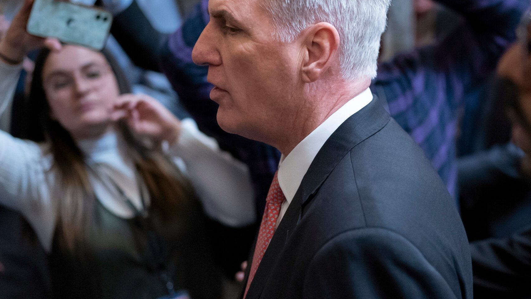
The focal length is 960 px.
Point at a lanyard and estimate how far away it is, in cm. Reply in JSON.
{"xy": [142, 226], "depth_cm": 166.5}
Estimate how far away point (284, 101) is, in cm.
120.3
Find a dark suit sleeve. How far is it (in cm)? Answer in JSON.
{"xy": [523, 262], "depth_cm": 137.6}
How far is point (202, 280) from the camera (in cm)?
173.0
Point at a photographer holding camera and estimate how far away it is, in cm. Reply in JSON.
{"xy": [393, 75], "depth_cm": 161.7}
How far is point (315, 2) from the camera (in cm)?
118.5
